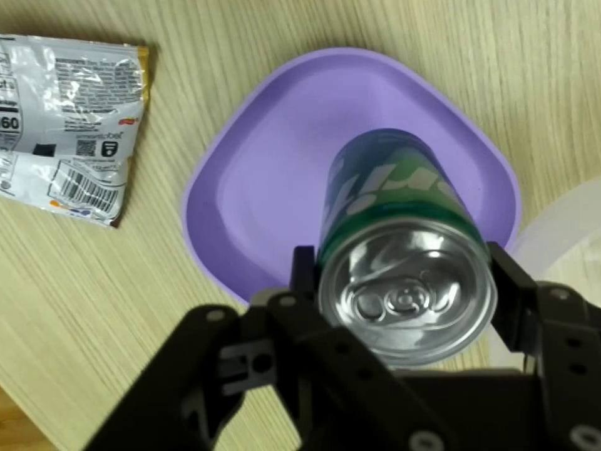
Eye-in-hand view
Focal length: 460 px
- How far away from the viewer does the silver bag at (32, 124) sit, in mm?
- around 268 millimeters
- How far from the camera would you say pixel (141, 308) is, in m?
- around 0.364 meters
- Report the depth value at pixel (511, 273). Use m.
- around 0.137 meters
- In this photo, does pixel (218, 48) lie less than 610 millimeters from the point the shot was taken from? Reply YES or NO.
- YES
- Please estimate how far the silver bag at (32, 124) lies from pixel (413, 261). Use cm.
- around 24.0 centimeters
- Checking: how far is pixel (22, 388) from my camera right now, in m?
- around 0.418 meters
